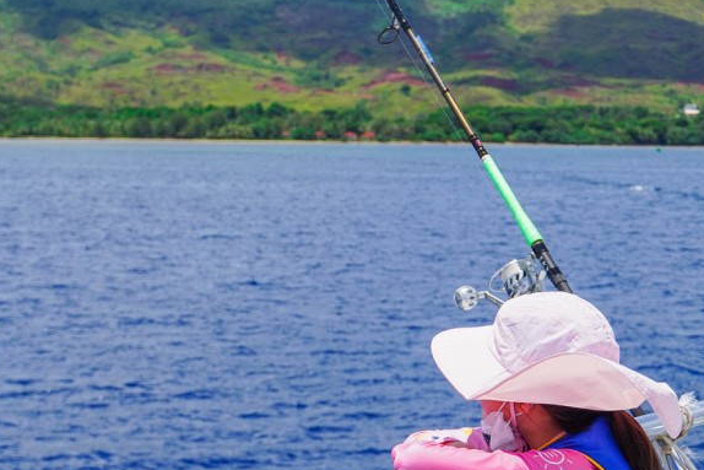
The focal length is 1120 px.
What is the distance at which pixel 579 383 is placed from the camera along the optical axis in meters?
2.13

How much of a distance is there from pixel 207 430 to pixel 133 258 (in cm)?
2436

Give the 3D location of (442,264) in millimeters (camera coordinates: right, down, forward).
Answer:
(3190, 1045, 39632)

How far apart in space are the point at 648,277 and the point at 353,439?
864 inches

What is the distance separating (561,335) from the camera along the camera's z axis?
7.11 ft

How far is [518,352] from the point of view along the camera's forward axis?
2182 mm

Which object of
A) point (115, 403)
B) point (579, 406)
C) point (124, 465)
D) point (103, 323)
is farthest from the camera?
point (103, 323)

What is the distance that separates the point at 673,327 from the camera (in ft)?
90.2

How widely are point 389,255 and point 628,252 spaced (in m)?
9.51

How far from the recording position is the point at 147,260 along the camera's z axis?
132 feet

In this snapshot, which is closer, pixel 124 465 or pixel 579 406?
pixel 579 406

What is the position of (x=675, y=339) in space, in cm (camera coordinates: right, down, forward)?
(741, 239, 2576)

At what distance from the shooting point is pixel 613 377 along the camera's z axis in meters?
2.12

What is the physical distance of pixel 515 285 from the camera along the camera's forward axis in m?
3.67

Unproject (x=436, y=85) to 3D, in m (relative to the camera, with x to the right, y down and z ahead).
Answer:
(0.39, -0.69, 5.14)

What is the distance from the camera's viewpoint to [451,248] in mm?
45060

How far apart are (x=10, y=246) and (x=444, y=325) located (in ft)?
79.3

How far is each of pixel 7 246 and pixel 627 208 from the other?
3664 centimetres

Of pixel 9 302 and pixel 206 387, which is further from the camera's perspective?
pixel 9 302

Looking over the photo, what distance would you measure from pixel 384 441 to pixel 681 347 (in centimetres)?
1047

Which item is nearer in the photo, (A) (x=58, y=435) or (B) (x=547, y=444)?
(B) (x=547, y=444)

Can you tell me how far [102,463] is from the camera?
51.3 ft

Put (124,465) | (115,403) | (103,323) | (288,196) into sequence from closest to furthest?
(124,465) < (115,403) < (103,323) < (288,196)
